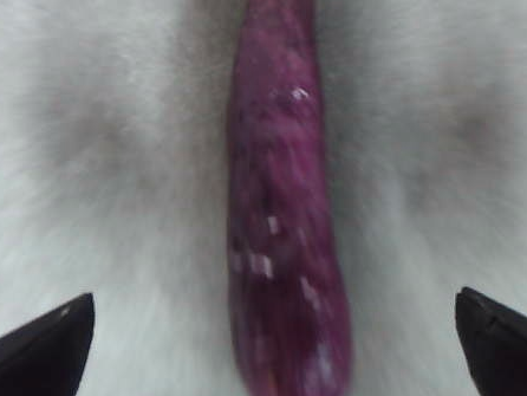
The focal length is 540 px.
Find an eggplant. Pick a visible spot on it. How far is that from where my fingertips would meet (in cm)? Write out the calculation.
Where the fingertips would meet: pixel (276, 308), depth ~ 13.3 cm
Eggplant: pixel (280, 222), depth ~ 17.4 cm
Forward = object depth - fingertip depth = 17.4 - 13.3 = 4.1 cm
Right of the fingertips ~ 0.1 cm
Down from the fingertips ~ -1.9 cm
Distance = sqrt(forward**2 + right**2 + down**2) = sqrt(4.1**2 + 0.1**2 + (-1.9)**2) = 4.5 cm
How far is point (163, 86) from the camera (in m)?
0.220
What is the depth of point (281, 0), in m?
0.192
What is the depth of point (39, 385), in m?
0.105
